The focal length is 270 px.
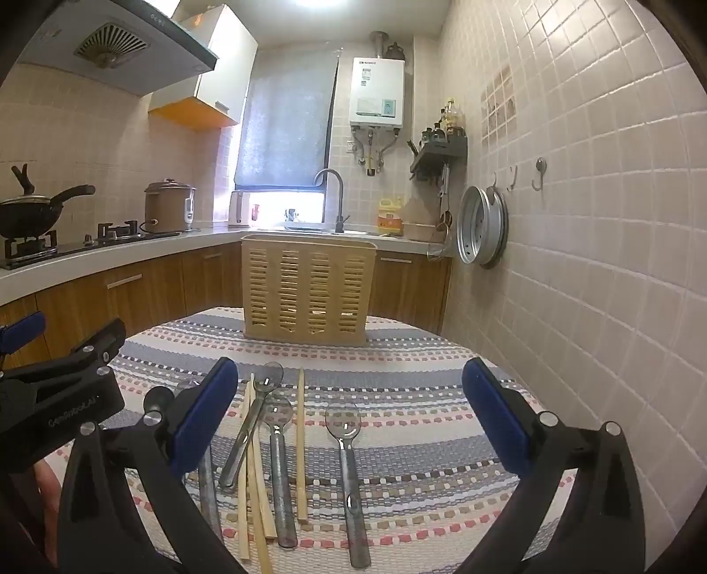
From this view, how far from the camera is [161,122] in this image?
106.2 cm

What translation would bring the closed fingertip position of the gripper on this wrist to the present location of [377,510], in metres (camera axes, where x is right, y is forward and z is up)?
(0.017, 0.017, -0.124)

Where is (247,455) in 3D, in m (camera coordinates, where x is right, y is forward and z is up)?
(-0.086, 0.180, -0.137)

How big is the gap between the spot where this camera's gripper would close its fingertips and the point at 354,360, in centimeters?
23.4

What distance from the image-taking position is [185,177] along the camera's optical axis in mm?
1438

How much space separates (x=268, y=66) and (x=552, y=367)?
241.5 cm

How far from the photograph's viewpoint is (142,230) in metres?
0.930

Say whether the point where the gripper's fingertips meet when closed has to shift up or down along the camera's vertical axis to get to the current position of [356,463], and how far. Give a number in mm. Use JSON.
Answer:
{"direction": "down", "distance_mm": 109}

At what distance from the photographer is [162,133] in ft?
3.629

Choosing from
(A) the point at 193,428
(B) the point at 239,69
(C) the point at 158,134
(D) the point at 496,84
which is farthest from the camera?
(B) the point at 239,69

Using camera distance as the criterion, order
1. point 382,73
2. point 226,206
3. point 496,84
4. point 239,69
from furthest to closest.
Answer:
1. point 226,206
2. point 382,73
3. point 239,69
4. point 496,84

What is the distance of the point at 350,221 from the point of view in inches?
69.87

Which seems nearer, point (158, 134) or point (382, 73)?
point (158, 134)

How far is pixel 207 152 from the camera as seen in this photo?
147.7 cm

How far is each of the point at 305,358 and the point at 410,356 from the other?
0.149 meters

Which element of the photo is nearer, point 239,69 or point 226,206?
point 239,69

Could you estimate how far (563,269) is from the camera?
416mm

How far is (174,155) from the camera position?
127.4cm

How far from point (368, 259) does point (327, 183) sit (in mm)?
1524

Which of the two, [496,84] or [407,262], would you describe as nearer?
[496,84]

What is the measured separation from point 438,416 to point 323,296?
0.697 feet

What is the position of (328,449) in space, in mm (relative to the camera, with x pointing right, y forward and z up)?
(-21, 204, -140)

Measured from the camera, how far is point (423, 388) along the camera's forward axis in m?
0.304

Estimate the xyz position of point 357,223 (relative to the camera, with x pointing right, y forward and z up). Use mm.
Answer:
(31, 1775, 423)

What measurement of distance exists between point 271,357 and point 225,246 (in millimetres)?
974

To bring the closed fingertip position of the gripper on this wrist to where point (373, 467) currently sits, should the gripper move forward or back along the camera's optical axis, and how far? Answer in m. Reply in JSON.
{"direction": "forward", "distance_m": 0.059}

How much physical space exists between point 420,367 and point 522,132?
664mm
